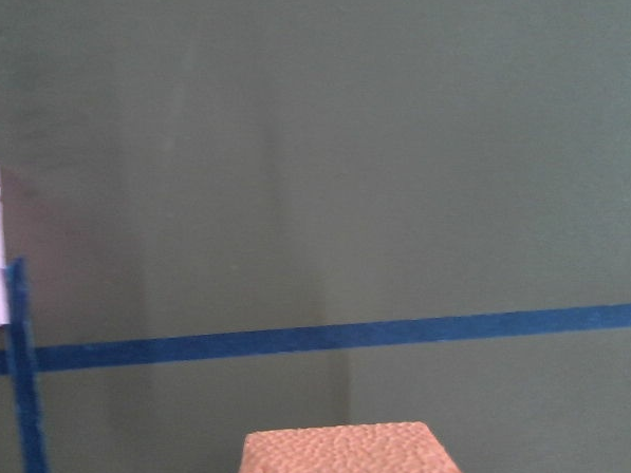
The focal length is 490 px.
| depth of the surface at (209, 107) | 20 centimeters |
| depth of the surface at (69, 244) | 20 centimeters |
| depth of the surface at (355, 357) | 20 centimeters |
| depth of the surface at (178, 126) | 20 centimeters |
| depth of the surface at (296, 90) | 20 centimeters |
| depth of the surface at (94, 354) | 20 centimeters |
| the surface at (616, 453) camera range | 21 centimeters |
